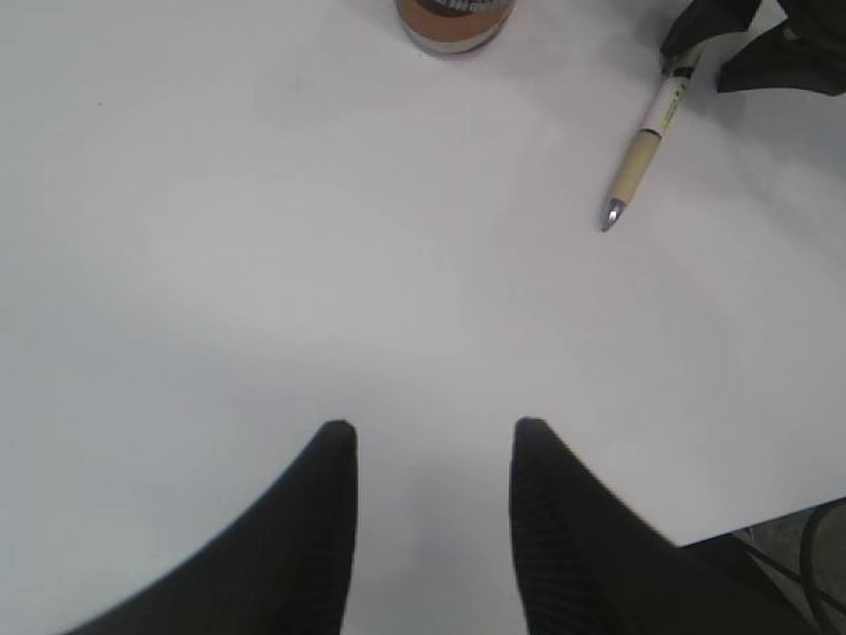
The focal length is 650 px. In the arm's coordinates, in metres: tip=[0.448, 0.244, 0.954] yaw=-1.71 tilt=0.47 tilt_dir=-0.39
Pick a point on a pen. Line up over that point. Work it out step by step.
Pen: pixel (643, 150)
Spot straight below the gripper: (378, 394)
Error right in the image ≈ 0.130 m
Error up in the image ≈ 0.122 m
Image right, in the arm's axes = (cos(yaw), sin(yaw)) = (cos(-1.71), sin(-1.71)) = (-0.139, -0.990)
Image up, in the arm's axes = (-sin(yaw), cos(yaw)) = (0.990, -0.139)
Move = error right · image right + error up · image up = 0.130 · (-0.139, -0.990) + 0.122 · (0.990, -0.139) = (0.103, -0.146) m
New position = tip + move = (0.448, 0.244) + (0.103, -0.146) = (0.551, 0.098) m
Distance to move = √(0.103² + (-0.146)²) = 0.179 m
Lined up to begin with (within 0.02 m)? 0.179 ≥ 0.02, so no
